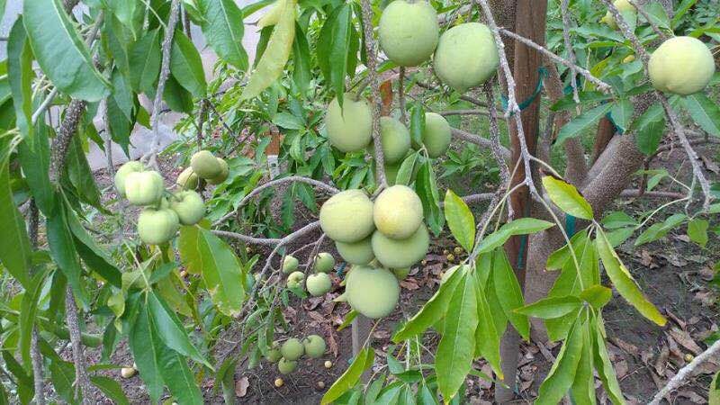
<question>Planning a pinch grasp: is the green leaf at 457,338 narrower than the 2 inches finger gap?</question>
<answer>Yes.</answer>
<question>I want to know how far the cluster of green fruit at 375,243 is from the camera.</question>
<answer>32.0 inches.</answer>
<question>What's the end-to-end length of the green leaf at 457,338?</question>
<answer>5.5 inches.</answer>
